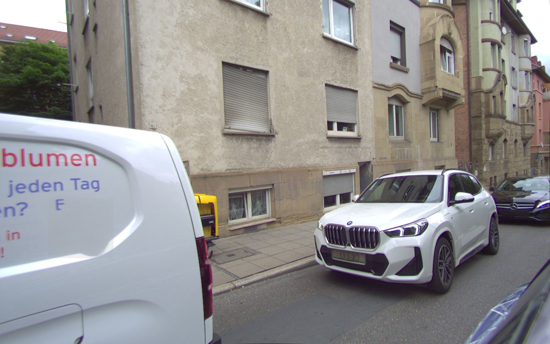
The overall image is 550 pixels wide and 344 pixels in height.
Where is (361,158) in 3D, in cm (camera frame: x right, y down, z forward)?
(332, -36, 1050)

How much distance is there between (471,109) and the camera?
20.2m

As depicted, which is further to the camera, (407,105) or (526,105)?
(526,105)

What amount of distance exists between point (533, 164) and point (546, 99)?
12.4 meters

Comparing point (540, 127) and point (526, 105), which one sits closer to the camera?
point (526, 105)

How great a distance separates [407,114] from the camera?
13.3 metres

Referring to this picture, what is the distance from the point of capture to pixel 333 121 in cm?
984

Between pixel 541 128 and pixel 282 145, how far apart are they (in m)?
42.0

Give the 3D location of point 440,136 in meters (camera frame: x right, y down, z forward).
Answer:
(9.39, -1.71, 15.75)

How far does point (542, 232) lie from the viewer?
23.2 ft

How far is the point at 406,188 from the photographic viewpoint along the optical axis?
19.3ft

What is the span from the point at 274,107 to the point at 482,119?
18.9 m

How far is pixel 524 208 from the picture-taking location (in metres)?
8.21

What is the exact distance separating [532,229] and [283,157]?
22.4ft

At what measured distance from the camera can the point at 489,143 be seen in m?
20.5

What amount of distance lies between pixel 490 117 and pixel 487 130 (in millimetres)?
829

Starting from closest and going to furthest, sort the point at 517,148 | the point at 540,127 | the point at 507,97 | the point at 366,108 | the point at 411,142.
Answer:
the point at 366,108
the point at 411,142
the point at 507,97
the point at 517,148
the point at 540,127

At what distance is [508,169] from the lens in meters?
23.8

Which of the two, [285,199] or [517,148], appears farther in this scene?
[517,148]

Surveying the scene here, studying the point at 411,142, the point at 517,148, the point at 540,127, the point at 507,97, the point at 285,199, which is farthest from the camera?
the point at 540,127

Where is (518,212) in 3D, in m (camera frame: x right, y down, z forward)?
(7.28, 1.25, 8.38)

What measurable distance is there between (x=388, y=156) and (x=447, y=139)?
6295mm

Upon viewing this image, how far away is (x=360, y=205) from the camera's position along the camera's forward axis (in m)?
4.57
